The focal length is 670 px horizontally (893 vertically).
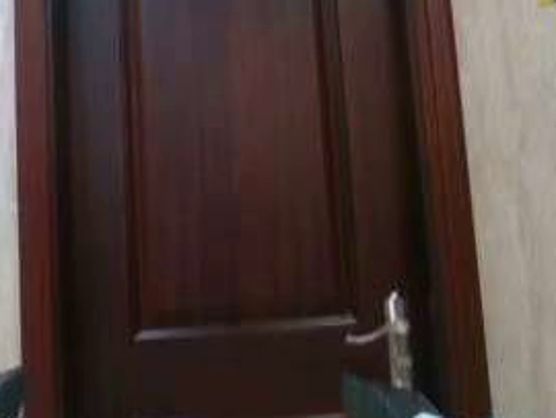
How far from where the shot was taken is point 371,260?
1.36 metres

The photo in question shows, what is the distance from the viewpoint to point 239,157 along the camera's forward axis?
137.1cm

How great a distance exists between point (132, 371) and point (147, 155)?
33.0 centimetres

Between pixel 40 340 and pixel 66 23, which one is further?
pixel 66 23

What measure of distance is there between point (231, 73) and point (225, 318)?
37.6 centimetres

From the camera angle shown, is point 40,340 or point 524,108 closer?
point 40,340

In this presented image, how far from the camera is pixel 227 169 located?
53.82 inches

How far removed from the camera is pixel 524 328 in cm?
126.4

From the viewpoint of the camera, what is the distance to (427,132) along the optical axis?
1298 mm

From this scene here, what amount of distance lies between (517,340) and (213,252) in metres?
0.56

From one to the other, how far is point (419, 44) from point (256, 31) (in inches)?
12.54

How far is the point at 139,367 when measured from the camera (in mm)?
1318

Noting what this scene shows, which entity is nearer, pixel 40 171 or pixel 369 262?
pixel 40 171

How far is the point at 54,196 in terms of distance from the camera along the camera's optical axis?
4.081 ft

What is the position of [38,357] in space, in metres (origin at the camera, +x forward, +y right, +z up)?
(1.196, -0.444, -0.208)

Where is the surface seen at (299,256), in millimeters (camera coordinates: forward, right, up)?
(1360, 38, -69)

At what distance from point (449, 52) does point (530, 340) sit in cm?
40.5

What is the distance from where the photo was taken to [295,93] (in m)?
1.39

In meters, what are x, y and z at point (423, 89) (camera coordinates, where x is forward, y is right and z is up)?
(1.307, 0.262, 0.168)

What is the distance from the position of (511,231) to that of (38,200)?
861 mm

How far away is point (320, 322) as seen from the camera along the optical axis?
1350 millimetres
